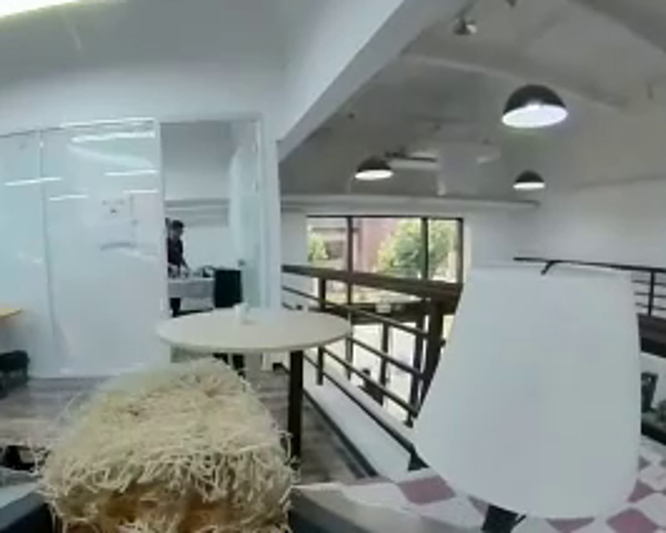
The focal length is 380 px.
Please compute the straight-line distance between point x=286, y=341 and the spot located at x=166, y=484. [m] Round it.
1.5
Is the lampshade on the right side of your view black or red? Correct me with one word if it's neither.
White
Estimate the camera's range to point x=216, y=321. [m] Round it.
1.9
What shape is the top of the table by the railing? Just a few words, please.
Round
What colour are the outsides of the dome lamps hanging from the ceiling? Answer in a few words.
Black or dark grey
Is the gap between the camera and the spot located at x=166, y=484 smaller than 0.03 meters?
nope
